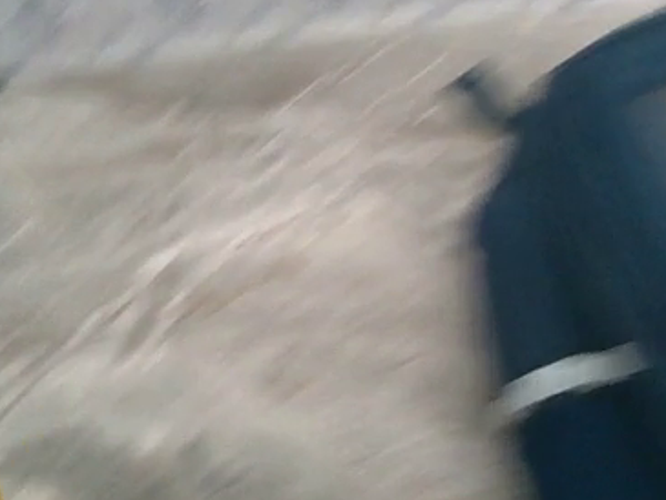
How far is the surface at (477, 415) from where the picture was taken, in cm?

28.8 cm

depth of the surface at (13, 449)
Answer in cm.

30.7 cm

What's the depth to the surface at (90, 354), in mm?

338 mm

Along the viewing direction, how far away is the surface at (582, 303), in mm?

244 mm

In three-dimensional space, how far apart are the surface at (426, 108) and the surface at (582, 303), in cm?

21.8 cm

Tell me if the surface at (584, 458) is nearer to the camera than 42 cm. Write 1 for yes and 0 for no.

1

